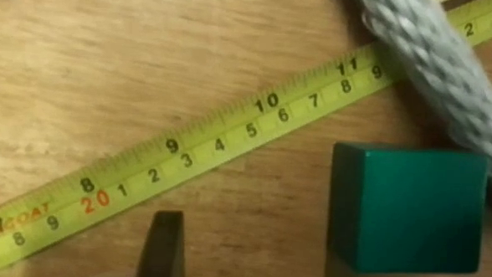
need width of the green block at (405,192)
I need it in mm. Roughly 40 millimetres.
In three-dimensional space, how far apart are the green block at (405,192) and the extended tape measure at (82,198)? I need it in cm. Roughly 8.4 centimetres.
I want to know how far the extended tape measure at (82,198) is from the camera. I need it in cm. Roughly 16.5 centimetres.
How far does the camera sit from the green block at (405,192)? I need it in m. Roughly 0.154 metres.
